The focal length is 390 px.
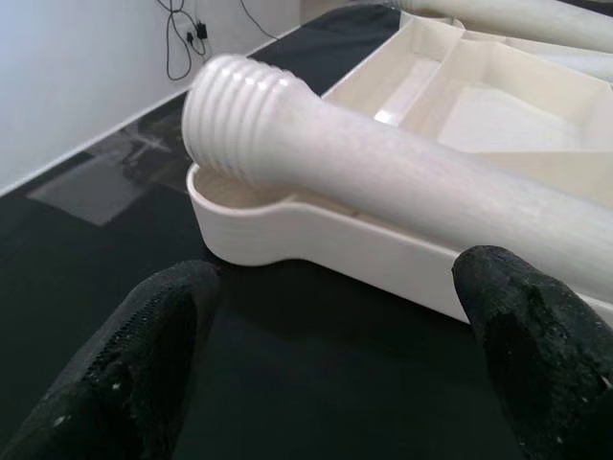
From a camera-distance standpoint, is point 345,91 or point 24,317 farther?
point 345,91

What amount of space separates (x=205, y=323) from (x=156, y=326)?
0.058 feet

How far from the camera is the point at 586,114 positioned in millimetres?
291

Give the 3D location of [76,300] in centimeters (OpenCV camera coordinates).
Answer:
(-10.2, 3.2, 17.4)

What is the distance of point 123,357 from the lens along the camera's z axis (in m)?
0.06

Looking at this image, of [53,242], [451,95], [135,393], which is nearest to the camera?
[135,393]

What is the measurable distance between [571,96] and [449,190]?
0.25 metres

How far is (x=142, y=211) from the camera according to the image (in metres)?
0.22

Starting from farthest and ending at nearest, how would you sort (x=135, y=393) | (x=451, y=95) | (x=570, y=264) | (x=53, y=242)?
(x=451, y=95) → (x=53, y=242) → (x=570, y=264) → (x=135, y=393)

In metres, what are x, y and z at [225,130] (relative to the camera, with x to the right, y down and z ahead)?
(-0.028, -0.033, 0.135)

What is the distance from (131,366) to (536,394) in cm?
6.7

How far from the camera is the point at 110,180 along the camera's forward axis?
0.24 metres

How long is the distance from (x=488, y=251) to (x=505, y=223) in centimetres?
4.5

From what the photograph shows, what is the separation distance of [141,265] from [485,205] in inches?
6.03

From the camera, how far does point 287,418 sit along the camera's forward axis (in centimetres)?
13.9

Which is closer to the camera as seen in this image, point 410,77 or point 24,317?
point 24,317

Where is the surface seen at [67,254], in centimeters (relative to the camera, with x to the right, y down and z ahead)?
(-11.8, 1.3, 19.3)

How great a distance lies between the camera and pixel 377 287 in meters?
0.18

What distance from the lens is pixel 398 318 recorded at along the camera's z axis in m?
0.17

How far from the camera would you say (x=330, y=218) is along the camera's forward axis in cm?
15.8

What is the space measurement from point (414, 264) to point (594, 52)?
0.31 meters

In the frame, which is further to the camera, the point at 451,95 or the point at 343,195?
the point at 451,95

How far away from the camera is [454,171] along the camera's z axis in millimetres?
132
